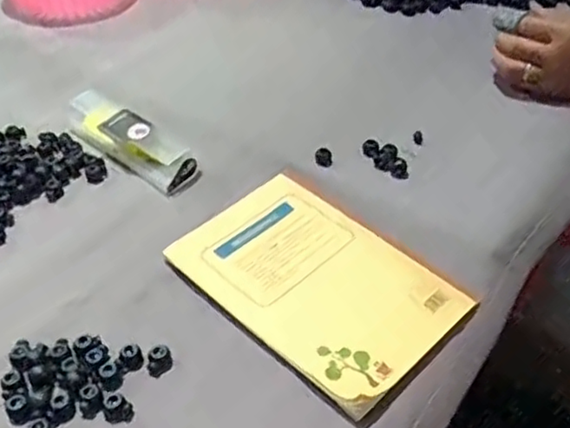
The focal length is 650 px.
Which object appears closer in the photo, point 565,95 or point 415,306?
point 415,306

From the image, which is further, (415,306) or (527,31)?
(527,31)

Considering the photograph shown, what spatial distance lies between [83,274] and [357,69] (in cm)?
46.2

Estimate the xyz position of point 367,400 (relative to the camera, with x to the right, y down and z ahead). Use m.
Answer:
(0.053, 0.119, 0.412)

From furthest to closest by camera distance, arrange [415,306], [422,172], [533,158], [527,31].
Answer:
[533,158] > [527,31] > [422,172] > [415,306]

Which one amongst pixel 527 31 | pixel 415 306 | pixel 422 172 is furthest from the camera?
pixel 527 31

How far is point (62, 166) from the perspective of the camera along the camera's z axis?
0.61 m

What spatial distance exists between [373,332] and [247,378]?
0.308ft

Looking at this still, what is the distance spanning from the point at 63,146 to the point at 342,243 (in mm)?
306

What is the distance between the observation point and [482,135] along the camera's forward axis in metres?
0.79

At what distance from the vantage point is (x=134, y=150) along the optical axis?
24.12 inches

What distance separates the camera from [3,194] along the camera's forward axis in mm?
576

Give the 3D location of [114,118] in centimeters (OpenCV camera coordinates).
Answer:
(-16.7, -9.3, 63.4)

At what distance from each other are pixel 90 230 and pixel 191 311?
126mm

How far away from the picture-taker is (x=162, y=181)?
0.60 meters

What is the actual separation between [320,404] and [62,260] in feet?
0.79

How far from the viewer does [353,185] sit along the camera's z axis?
23.24 inches

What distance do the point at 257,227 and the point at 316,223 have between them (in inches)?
1.94

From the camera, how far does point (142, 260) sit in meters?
0.52

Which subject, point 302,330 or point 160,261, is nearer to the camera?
point 302,330

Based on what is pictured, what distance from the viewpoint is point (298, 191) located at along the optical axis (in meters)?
0.57

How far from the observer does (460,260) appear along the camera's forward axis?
51.1 centimetres

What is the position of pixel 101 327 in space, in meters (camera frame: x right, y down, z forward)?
(-0.134, 0.083, 0.472)
